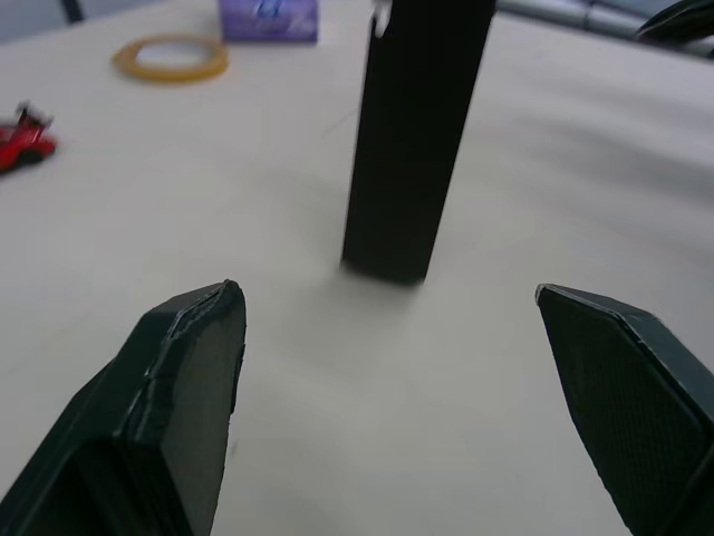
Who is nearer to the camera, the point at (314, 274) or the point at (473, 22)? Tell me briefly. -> The point at (473, 22) is nearer.
